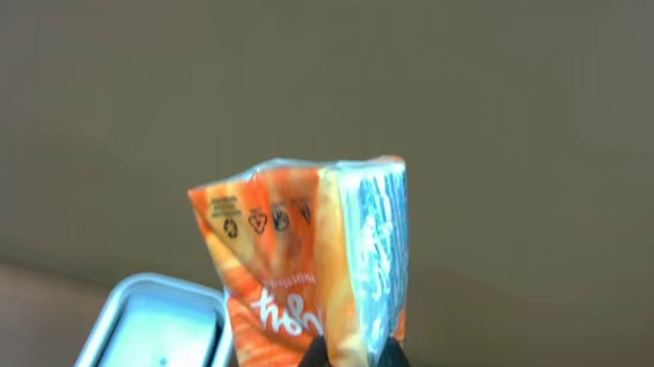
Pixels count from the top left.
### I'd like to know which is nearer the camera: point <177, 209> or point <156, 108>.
point <156, 108>

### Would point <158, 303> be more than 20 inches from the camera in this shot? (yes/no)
no

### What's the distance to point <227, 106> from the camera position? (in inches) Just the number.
11.3

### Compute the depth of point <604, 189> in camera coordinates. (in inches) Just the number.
11.1

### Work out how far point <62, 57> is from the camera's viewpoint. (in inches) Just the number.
11.1

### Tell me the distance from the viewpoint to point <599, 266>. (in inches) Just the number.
12.7

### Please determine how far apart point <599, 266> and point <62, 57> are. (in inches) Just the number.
16.2

